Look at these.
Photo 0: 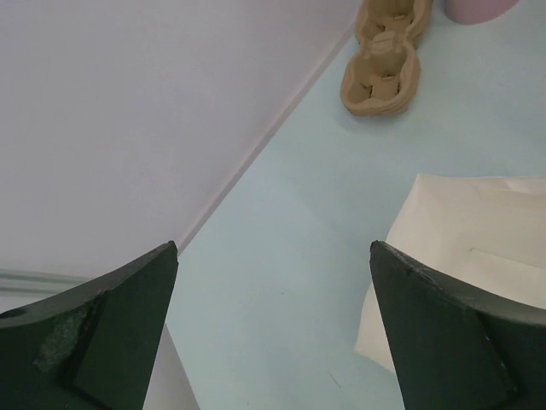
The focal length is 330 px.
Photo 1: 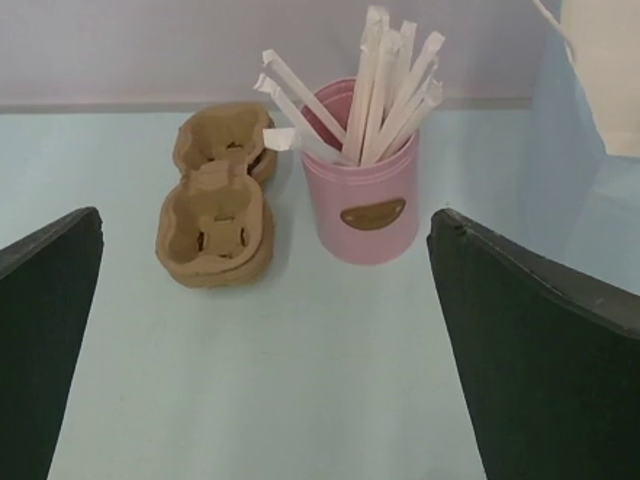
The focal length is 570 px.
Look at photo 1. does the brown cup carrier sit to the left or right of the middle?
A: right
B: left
B

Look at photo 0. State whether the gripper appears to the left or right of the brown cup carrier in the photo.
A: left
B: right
A

